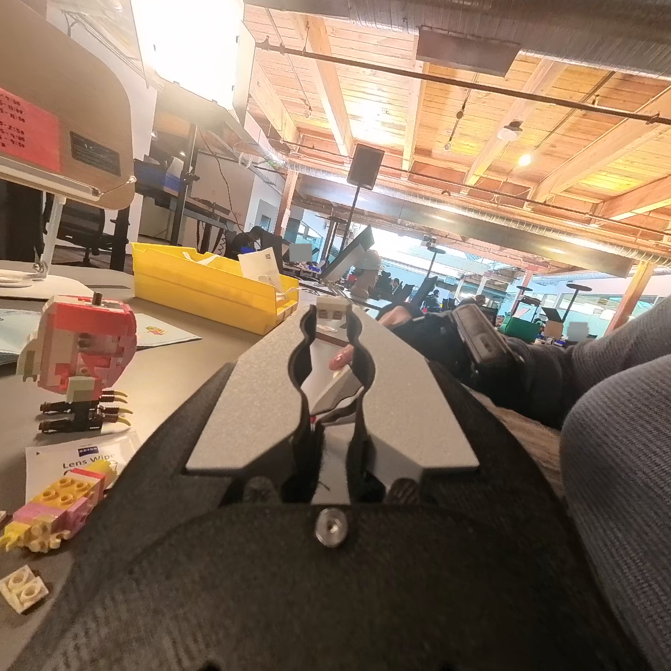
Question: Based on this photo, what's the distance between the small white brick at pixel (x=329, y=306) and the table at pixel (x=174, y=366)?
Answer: Looks like 0.26 metres.

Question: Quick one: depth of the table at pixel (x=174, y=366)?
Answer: Its depth is about 0.32 metres.

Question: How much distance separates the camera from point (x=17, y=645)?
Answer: Roughly 0.10 metres.

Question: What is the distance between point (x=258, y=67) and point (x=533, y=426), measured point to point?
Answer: roughly 5.68 metres

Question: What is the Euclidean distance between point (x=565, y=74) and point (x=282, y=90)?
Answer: Straight line: 3.99 metres.

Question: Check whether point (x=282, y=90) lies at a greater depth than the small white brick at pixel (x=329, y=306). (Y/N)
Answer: Y

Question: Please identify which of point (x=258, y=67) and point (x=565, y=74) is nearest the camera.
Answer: Point (x=565, y=74), by the look of it.

